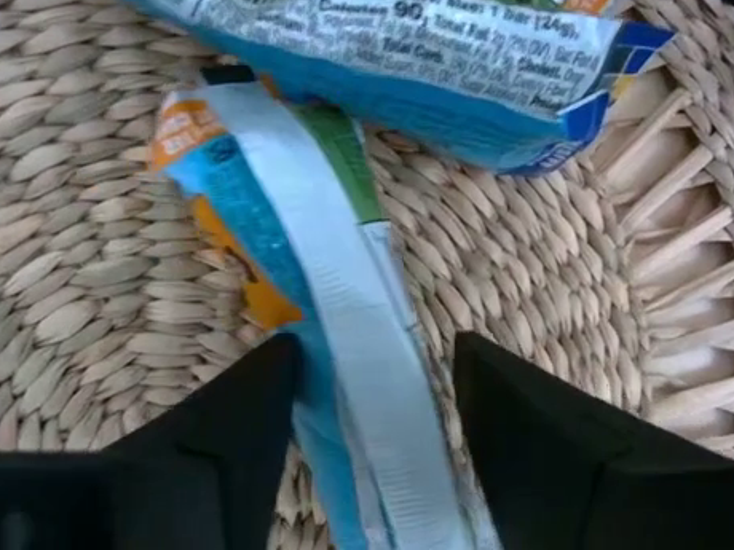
Say whether the arm needs to shift left or right to align with the blue-and-orange granola bar @ (x=294, y=249). Use a full sentence.
Answer:
The blue-and-orange granola bar @ (x=294, y=249) is positioned to the gripper's left.
What depth would a depth sensor at the camera report for the blue-and-orange granola bar @ (x=294, y=249)? Use centimeters. Use a full sentence.
Answer:
The depth of the blue-and-orange granola bar @ (x=294, y=249) is 9.2cm.
